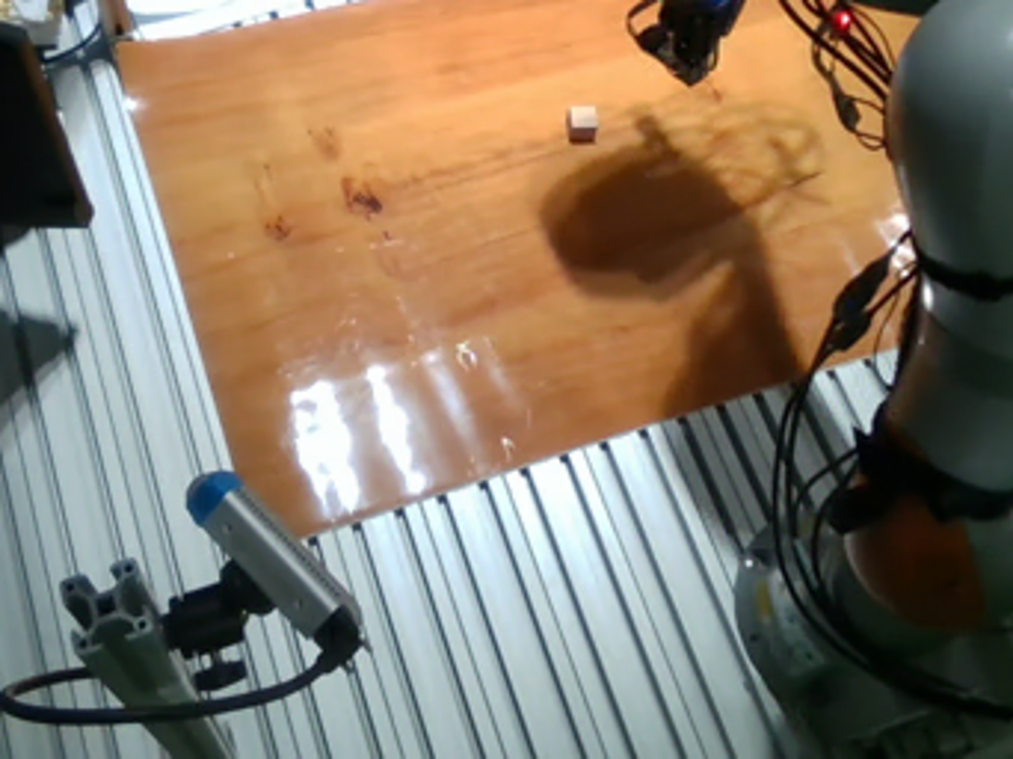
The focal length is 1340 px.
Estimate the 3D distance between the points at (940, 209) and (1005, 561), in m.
0.29
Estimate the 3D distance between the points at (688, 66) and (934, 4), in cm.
43.4
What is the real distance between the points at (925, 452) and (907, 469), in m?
0.02
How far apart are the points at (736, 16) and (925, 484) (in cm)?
53.5
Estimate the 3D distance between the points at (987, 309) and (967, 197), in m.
0.11
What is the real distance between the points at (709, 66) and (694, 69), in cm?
2.0
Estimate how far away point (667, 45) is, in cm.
125.8
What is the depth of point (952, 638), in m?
0.97
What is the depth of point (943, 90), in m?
0.77
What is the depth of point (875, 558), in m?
0.96
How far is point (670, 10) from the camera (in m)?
1.24
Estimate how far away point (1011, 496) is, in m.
0.91
